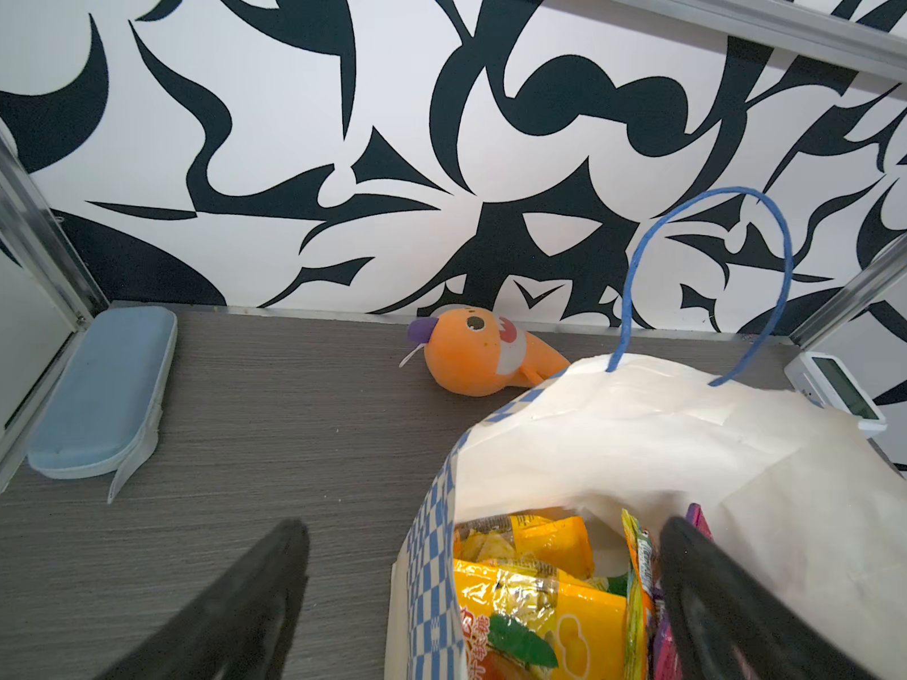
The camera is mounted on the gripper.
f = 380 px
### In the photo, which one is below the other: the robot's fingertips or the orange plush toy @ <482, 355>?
The robot's fingertips.

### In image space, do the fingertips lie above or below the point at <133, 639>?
Above.

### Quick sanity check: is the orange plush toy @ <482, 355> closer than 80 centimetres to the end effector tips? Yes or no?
Yes.

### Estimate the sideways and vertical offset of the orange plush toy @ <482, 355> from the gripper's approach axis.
Right by 0.8 centimetres / down by 13.0 centimetres.

